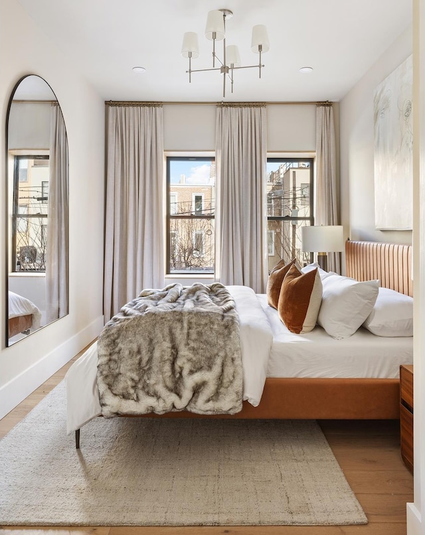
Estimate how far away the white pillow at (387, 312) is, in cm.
238.7
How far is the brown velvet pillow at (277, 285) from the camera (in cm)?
325.4
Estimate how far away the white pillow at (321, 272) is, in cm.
377.7
